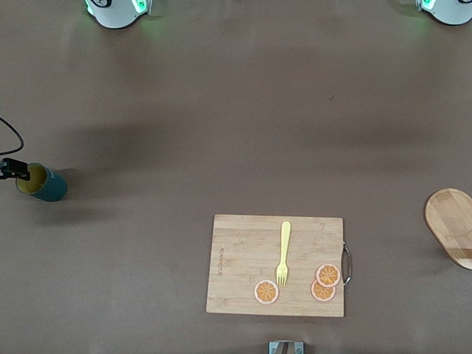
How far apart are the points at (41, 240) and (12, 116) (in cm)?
38.9
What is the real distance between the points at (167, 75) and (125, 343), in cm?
72.9
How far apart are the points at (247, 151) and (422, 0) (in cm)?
72.9
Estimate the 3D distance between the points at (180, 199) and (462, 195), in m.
0.742
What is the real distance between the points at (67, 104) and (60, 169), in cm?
20.0
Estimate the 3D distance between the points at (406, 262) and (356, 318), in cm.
18.6
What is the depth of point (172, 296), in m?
1.010
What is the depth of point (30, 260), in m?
1.044
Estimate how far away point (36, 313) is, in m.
1.000
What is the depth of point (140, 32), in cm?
128.0
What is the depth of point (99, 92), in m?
1.219
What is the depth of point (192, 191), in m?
1.105
